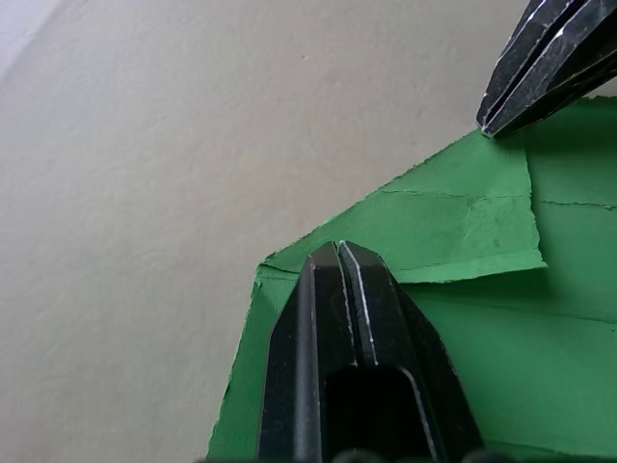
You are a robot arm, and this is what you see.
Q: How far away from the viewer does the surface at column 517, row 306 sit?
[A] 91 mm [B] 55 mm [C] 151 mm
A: [A] 91 mm
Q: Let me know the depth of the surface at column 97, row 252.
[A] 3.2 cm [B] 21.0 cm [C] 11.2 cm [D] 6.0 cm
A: [C] 11.2 cm
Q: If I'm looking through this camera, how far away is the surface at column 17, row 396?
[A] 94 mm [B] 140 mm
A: [A] 94 mm
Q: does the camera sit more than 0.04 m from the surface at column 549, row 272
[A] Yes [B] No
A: [A] Yes
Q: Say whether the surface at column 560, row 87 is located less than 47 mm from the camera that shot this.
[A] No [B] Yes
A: [A] No
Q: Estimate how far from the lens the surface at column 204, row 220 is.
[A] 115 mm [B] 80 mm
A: [A] 115 mm
